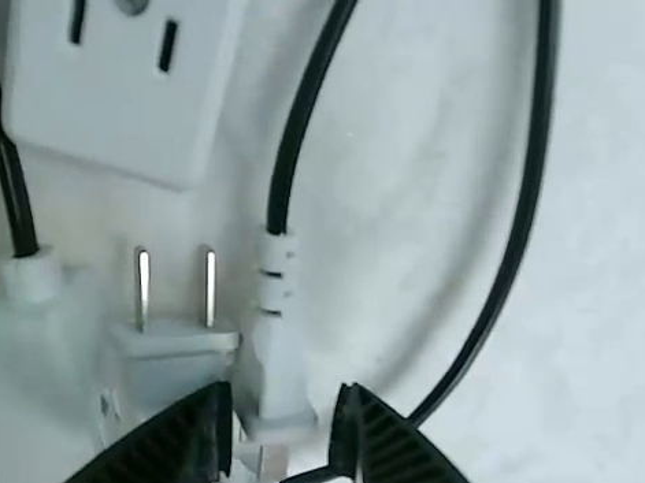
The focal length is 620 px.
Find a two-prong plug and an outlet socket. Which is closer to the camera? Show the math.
Two-prong plug: at (171, 334), depth ≈ 11.9 cm
Outlet socket: at (123, 77), depth ≈ 8.4 cm
Depths: 8.4 < 11.9
Closer to the camera: outlet socket
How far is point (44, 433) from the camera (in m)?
0.11
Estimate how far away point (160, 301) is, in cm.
12.8
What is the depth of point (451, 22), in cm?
9.7
